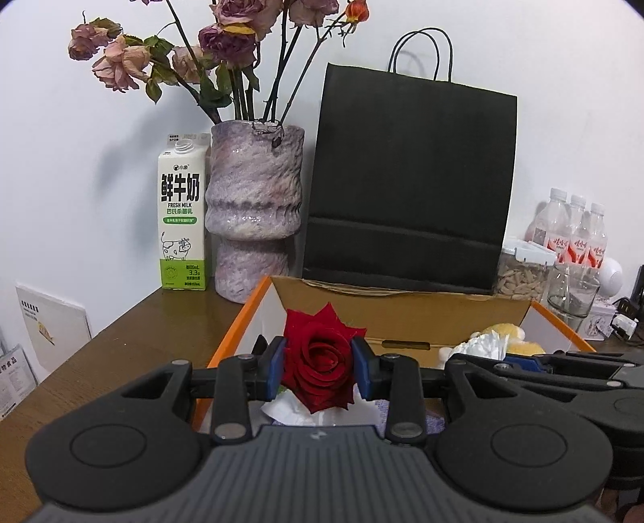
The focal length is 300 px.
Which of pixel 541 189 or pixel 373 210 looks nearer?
pixel 373 210

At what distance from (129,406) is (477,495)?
8.0 cm

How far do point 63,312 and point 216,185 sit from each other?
661 mm

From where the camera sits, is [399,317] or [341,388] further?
[399,317]

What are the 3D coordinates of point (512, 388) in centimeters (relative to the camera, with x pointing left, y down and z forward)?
(-5.7, 3.6, 7.1)

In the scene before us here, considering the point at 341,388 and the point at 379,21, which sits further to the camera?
the point at 379,21

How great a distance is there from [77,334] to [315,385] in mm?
819

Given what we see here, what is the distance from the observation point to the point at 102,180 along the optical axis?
48.3 cm

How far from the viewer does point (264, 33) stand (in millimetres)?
237

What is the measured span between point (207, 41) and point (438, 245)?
350 mm

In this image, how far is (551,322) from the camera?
0.26m

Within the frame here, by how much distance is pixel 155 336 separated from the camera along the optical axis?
11.81 inches

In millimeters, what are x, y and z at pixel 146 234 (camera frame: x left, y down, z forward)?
(332, -68, 507)

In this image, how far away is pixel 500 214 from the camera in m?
0.32

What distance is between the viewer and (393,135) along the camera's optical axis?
325mm

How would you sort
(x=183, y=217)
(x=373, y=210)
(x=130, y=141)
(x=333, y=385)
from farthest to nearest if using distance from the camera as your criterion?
(x=130, y=141)
(x=183, y=217)
(x=373, y=210)
(x=333, y=385)

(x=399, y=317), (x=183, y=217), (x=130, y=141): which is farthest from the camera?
(x=130, y=141)

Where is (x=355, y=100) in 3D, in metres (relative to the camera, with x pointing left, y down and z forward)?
(-0.043, -0.201, 0.317)

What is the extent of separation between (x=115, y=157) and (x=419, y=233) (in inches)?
22.37

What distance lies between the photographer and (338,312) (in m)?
0.32

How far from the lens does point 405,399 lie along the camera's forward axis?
73mm

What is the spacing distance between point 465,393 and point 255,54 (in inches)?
17.23

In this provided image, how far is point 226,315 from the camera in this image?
14.45 inches
